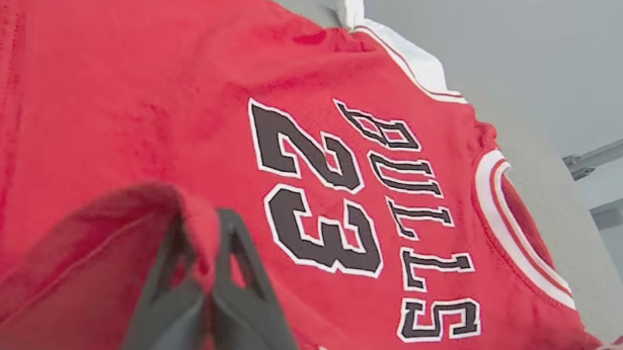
The spot at (11, 327) appears at a camera distance of 12.8 centimeters.
The scene depth at the spot at (167, 58) is 24.1 centimeters.
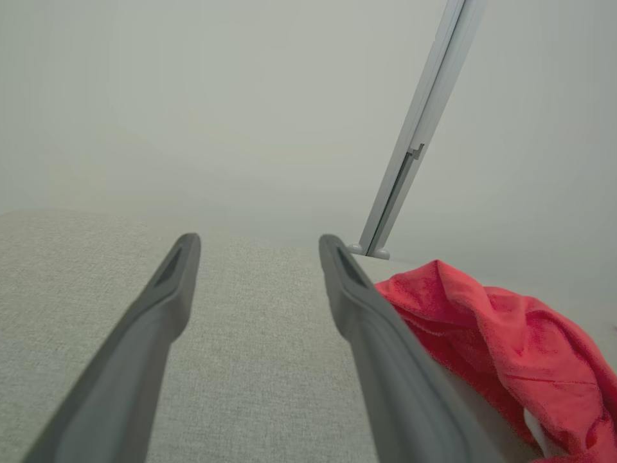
The spot at (356, 400) appears at a camera distance of 24.3 centimeters.
The scene depth at the spot at (314, 202) is 72.7 centimeters.
